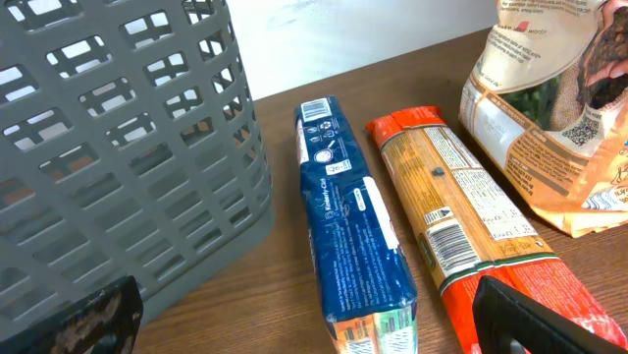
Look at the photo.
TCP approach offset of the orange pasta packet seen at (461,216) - 6 inches
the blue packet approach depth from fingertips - 4 inches
